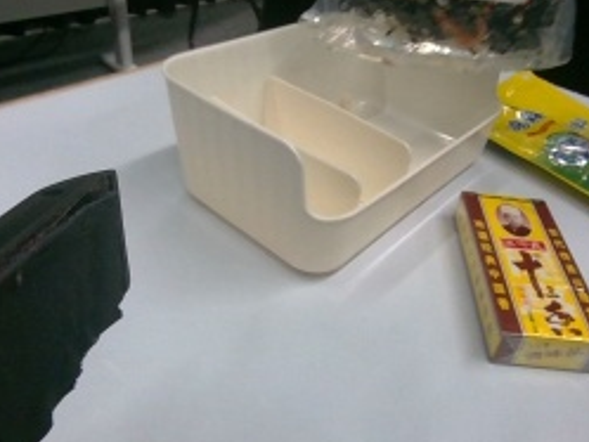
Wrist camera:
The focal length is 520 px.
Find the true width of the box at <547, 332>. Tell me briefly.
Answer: Just about 0.063 m.
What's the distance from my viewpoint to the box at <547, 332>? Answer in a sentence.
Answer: Its depth is about 0.253 m.
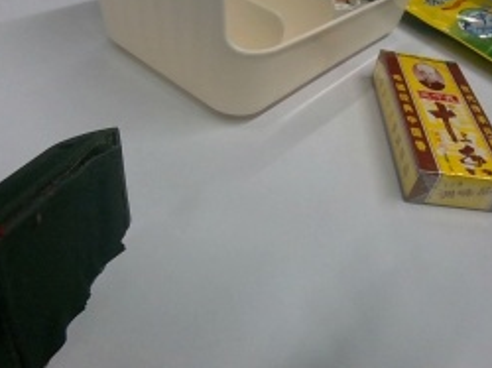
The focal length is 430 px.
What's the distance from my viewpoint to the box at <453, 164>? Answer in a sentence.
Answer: Its depth is about 0.219 m.
